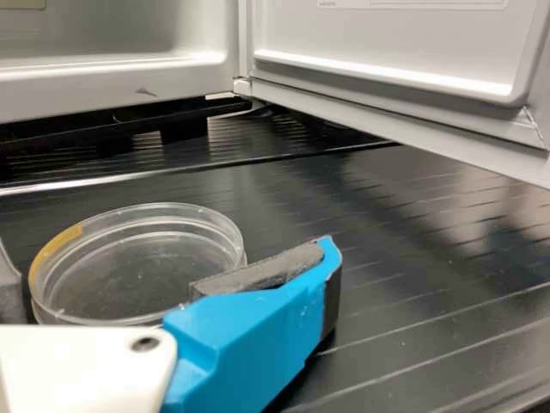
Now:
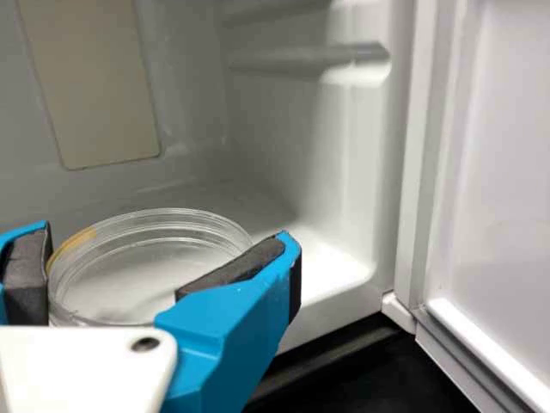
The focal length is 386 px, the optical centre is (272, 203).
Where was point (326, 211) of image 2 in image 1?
[192, 26]
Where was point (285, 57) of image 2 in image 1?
out of view
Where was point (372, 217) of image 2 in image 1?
[222, 13]
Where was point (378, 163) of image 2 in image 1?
out of view
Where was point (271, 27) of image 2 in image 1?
out of view
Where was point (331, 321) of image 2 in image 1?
[200, 85]
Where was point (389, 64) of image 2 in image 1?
out of view
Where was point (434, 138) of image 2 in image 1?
out of view
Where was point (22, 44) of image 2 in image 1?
out of view
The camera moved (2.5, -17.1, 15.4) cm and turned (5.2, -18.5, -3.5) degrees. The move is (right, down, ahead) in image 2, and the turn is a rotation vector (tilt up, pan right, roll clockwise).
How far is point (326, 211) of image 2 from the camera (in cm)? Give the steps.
In image 1: (192, 26)
Lens distortion: small
Without the rotation = (192, 26) rotated by (-5.2, 18.5, 3.5) degrees = (328, 68)
Shift in y = 68 - 211 = -143 px
Pixels from centre = 68 - 203 = -135 px
Depth = (focal length * move down - pixels from centre * move ahead) / shift = (386 * (-17.1) - (-135) * 15.4) / (-143) = (-6600.6 - (-2079)) / (-143) = -4521.6 / (-143) = 31.6 cm
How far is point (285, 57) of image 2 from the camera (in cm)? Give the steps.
In image 1: out of view, so can't triangulate
Estimated depth: about 33.5 cm
